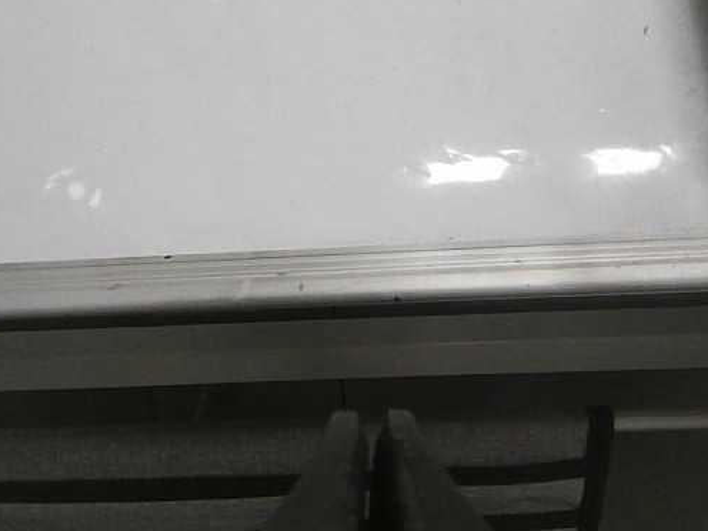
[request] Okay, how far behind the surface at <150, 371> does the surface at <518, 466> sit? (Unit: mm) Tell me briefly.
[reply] Something like 68 mm.
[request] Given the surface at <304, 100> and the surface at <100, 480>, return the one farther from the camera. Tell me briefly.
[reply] The surface at <100, 480> is more distant.
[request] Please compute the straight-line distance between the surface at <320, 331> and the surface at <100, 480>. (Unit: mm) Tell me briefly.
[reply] approx 174 mm
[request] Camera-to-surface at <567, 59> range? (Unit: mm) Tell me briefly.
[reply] Roughly 242 mm.
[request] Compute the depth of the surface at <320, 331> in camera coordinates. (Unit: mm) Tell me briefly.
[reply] 262 mm from the camera.
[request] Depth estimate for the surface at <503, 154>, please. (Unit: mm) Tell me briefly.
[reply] 246 mm from the camera.
